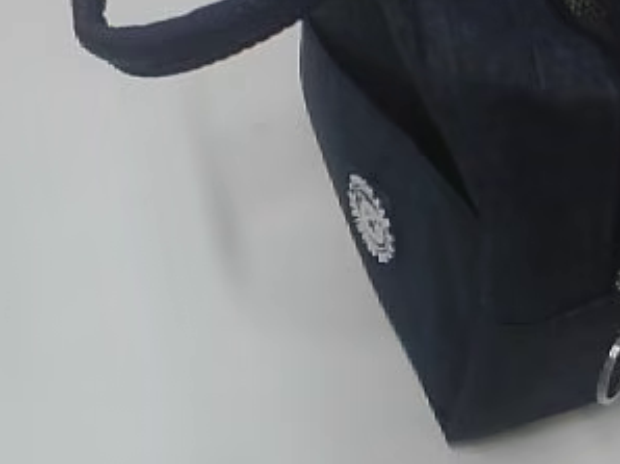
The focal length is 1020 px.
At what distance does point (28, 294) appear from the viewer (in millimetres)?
474

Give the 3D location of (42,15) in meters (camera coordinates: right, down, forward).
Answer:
(-0.155, -0.125, 0.611)

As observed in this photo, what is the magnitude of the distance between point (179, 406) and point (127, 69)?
150 millimetres

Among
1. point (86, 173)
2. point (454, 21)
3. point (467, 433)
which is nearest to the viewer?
point (454, 21)

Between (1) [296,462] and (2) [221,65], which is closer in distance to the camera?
(1) [296,462]

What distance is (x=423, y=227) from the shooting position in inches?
13.47

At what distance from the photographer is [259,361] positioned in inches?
16.84

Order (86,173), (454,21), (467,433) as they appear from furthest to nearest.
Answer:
(86,173)
(467,433)
(454,21)

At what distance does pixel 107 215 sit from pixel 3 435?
0.12 meters

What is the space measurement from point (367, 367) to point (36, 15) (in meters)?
0.32

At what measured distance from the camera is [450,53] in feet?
0.89

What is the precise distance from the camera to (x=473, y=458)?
0.38 metres

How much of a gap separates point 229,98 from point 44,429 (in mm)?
200

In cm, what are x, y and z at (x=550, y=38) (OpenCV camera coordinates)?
(6.5, -5.2, 27.6)

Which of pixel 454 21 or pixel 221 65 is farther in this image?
pixel 221 65

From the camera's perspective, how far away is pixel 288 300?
44.5cm

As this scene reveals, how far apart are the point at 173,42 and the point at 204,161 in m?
0.20

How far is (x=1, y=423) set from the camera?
0.43 metres

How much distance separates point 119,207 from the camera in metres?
0.50

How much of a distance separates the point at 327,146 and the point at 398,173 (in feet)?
0.24

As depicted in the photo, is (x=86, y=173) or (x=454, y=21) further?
(x=86, y=173)

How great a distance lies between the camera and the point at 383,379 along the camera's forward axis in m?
0.41

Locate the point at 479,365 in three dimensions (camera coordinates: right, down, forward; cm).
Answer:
(5.7, 4.5, 34.1)
